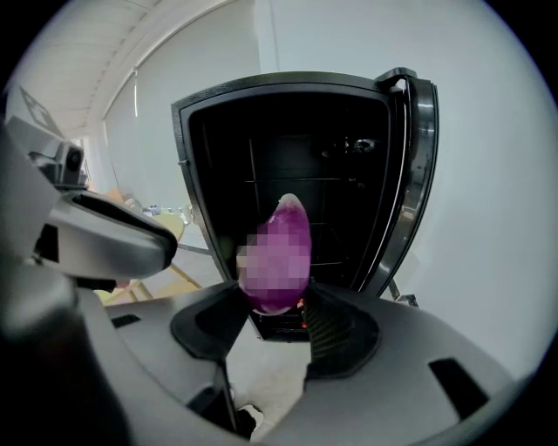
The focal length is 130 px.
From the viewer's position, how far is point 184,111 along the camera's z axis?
0.485 ft

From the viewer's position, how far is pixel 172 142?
980 millimetres

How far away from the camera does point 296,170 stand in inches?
18.71

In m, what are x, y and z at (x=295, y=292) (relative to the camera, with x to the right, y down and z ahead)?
(0.010, 0.043, 0.071)

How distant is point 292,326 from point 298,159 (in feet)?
2.534

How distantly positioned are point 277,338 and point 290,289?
79.3 centimetres

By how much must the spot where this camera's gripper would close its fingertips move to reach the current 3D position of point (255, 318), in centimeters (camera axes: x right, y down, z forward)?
(-8.9, 36.1, 35.9)

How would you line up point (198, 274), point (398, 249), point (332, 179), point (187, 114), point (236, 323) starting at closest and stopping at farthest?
point (236, 323), point (187, 114), point (398, 249), point (332, 179), point (198, 274)

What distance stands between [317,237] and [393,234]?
16.42 inches

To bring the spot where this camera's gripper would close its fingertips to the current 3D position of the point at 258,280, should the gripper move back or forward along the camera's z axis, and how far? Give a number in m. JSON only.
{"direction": "back", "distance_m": 0.034}

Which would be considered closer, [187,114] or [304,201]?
[187,114]

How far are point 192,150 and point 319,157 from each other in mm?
411

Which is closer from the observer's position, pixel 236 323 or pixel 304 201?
pixel 236 323

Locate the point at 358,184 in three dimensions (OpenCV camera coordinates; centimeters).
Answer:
(17.7, -7.6, 25.7)

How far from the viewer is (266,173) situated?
0.487 m

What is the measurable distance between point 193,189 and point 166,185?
155.3 cm

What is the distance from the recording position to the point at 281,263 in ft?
0.247

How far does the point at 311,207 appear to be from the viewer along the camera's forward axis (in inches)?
20.94

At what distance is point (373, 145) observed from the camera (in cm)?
18.2

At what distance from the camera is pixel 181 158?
0.607 ft

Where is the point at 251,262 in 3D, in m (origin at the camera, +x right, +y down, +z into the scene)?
(-0.016, 0.027, 0.078)

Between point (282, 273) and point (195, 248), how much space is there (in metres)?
1.563

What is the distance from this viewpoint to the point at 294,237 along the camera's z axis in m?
0.089

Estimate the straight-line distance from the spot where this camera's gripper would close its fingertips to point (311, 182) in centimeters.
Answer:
44.9

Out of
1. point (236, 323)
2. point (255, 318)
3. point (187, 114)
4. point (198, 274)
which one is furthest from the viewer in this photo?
point (198, 274)

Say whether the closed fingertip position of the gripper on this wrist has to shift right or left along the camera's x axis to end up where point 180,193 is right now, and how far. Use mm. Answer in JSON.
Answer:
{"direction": "left", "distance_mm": 1065}
